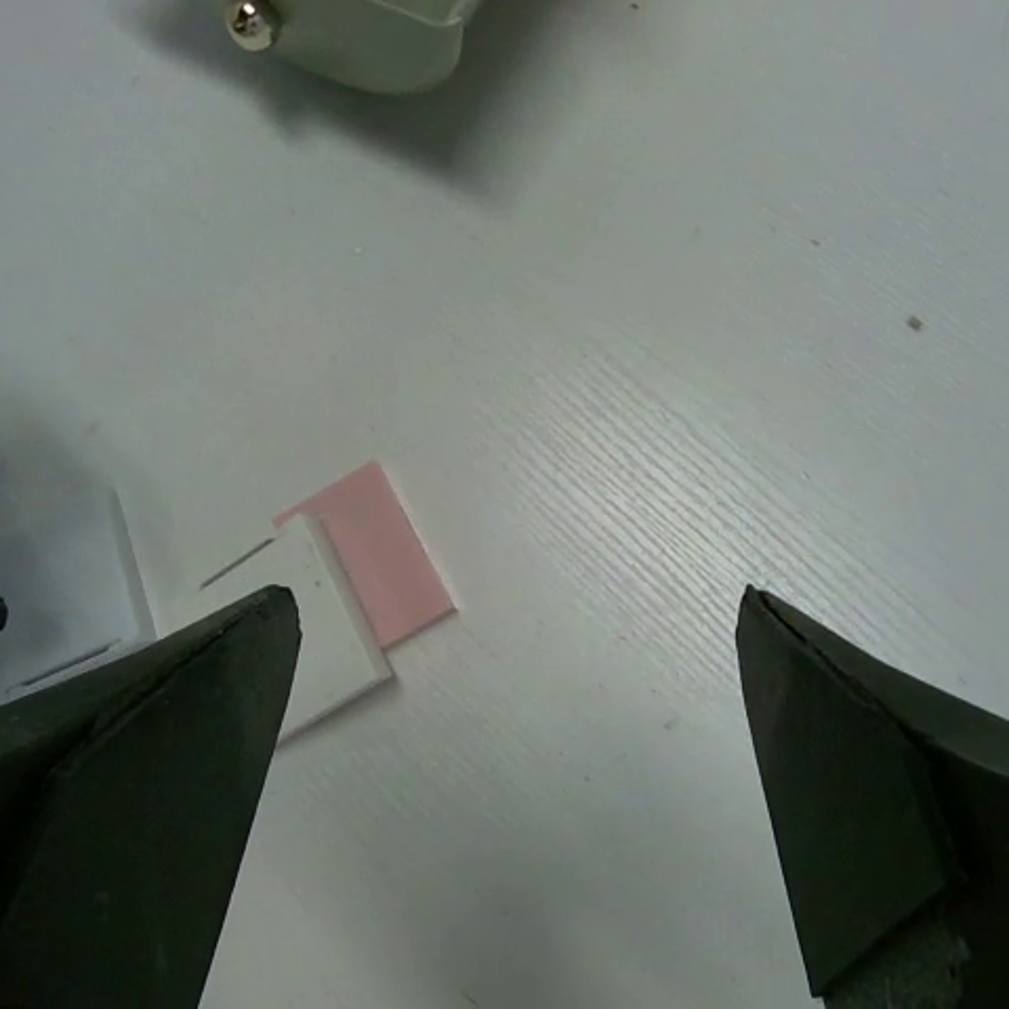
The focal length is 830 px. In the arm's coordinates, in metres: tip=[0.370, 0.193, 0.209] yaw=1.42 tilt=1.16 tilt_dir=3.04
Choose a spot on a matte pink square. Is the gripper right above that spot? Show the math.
Matte pink square: at (404, 598)
Going straight down, the gripper lands at: (590, 682)
Offset right in the picture ≈ -0.076 m
Offset up in the picture ≈ 0.034 m
Picture right, in the arm's axes = (cos(yaw), sin(yaw)) = (cos(1.42), sin(1.42)) = (0.150, 0.989)
Picture up, in the arm's axes = (-sin(yaw), cos(yaw)) = (-0.989, 0.150)
Move = offset right * picture right + offset up * picture up = -0.076 * (0.150, 0.989) + 0.034 * (-0.989, 0.150) = (-0.045, -0.070) m
Goal = tip + move = (0.370, 0.193) + (-0.045, -0.070) = (0.325, 0.123) m
Length of the move = sqrt((-0.045)^2 + (-0.070)^2) = 0.083 m
Lined up (within 0.02 m)? 0.083 >= 0.02, so no
